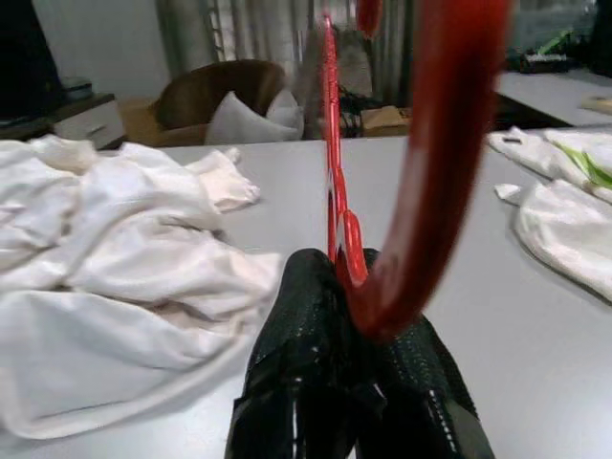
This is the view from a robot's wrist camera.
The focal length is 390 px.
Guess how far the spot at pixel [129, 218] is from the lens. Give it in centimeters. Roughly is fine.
Approximately 33 cm
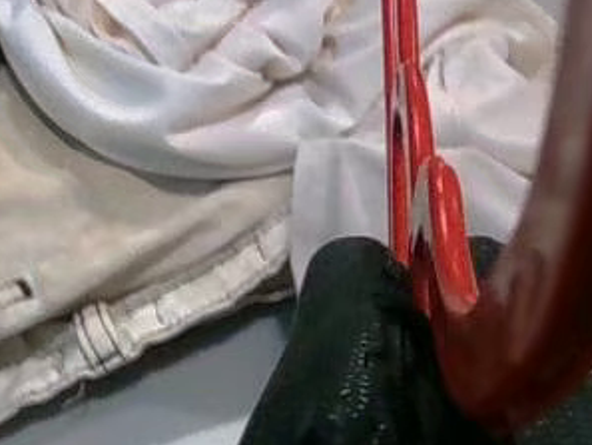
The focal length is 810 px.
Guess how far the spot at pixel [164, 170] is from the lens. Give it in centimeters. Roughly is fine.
Approximately 33 cm
